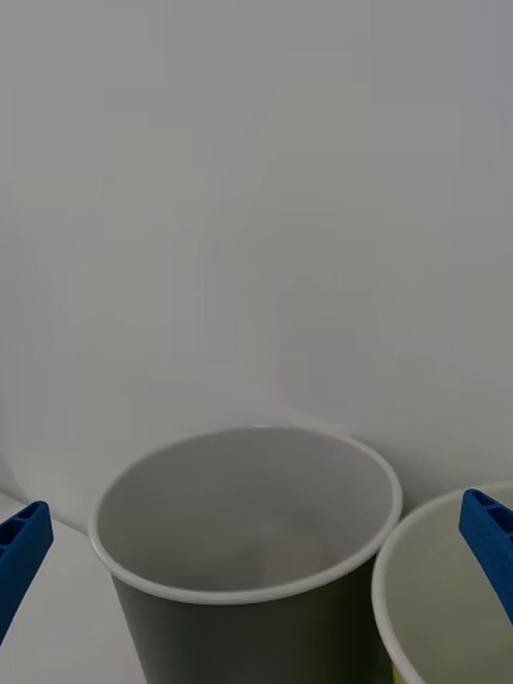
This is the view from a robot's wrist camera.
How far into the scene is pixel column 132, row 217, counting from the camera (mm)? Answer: 508 mm
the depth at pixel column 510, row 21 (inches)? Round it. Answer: 12 in
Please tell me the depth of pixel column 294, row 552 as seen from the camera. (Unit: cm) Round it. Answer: 46 cm
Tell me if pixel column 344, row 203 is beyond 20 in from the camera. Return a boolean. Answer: False
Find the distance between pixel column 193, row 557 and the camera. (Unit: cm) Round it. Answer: 44 cm
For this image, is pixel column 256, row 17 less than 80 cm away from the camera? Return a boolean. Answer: True
